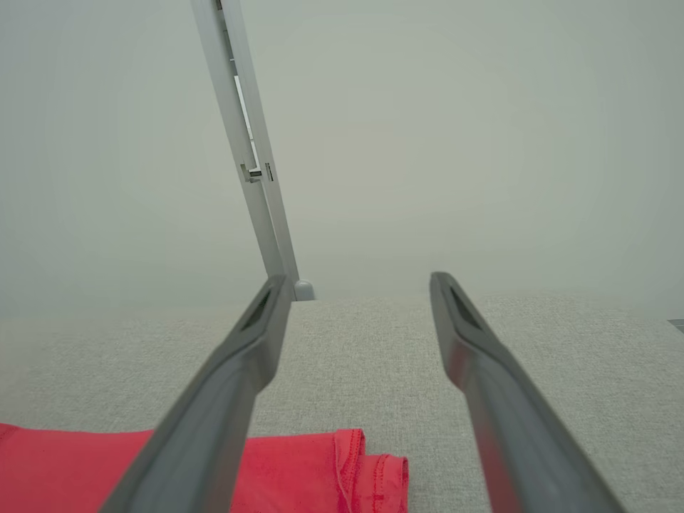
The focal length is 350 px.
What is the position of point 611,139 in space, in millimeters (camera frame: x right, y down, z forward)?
(462, -201, 584)

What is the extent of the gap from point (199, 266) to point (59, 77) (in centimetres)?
45.1

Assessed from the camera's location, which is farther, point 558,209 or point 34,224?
point 34,224

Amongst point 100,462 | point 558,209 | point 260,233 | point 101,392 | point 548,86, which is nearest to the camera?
point 100,462

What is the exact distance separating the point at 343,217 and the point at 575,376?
489 millimetres

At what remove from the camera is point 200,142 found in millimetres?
683

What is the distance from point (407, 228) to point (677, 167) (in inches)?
19.07

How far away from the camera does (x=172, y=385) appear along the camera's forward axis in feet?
1.150

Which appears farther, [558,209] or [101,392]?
[558,209]

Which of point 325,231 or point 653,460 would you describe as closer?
point 653,460

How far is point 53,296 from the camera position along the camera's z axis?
2.984ft

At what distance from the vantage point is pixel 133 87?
650 mm

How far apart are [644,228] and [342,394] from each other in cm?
68.5

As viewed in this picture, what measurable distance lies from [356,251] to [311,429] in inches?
18.95

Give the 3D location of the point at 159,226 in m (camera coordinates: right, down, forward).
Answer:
(-0.402, -0.067, 0.777)

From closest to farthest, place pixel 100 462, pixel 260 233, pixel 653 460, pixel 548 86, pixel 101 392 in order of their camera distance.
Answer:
pixel 653 460 → pixel 100 462 → pixel 101 392 → pixel 548 86 → pixel 260 233

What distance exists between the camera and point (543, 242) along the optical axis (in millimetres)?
680

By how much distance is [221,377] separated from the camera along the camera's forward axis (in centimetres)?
7.5

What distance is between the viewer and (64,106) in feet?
2.233

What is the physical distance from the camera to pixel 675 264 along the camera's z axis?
2.189 feet

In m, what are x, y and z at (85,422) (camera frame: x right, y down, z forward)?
(-0.238, 0.153, 0.321)

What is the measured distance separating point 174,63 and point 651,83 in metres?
0.805

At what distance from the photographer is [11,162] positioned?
0.749 meters
